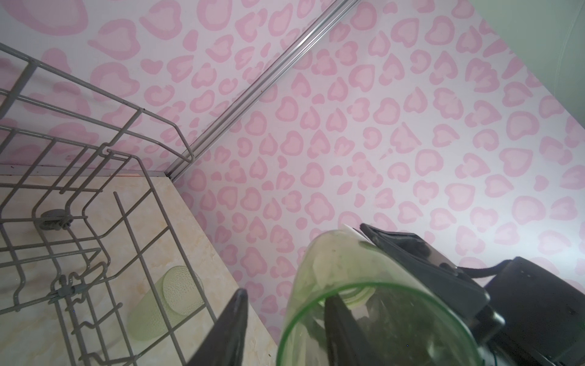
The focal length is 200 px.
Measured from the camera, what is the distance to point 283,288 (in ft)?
2.08

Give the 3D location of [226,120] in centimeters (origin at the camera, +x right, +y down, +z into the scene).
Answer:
(-17.8, -17.7, 62.4)

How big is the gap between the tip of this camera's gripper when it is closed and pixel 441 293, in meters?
0.10

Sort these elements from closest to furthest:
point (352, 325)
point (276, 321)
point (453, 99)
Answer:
point (352, 325) < point (453, 99) < point (276, 321)

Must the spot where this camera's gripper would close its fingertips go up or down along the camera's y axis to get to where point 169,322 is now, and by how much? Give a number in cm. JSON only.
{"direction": "down", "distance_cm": 12.5}

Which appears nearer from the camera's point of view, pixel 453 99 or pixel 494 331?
pixel 494 331

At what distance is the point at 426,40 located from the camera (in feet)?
1.81

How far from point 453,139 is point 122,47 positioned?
0.75 metres

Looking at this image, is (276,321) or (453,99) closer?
(453,99)

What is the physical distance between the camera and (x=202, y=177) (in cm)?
67.7

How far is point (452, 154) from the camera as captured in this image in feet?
1.81

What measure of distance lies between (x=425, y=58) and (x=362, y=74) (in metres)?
0.17

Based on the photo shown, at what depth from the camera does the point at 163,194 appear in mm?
564

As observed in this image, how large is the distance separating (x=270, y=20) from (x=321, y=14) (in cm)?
18.7

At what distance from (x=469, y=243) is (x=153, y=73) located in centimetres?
83.9

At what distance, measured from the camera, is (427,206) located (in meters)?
0.56

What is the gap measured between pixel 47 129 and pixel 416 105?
795 millimetres

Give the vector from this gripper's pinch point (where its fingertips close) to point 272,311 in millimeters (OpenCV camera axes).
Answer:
(-37, 325, 547)

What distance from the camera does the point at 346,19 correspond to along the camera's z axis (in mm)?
582

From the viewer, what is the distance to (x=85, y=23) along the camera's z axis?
269 millimetres

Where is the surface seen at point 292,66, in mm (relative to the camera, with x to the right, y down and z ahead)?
(25, -327, 612)

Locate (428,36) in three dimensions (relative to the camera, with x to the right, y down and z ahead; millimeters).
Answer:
(390, -370, 550)

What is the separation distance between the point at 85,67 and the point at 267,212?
0.48 metres

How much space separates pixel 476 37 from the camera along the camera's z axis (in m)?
0.53

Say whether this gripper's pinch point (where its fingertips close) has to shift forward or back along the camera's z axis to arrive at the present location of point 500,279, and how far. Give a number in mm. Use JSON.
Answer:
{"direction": "forward", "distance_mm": 92}

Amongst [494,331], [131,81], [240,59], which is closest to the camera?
[494,331]

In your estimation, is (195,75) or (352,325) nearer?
(352,325)
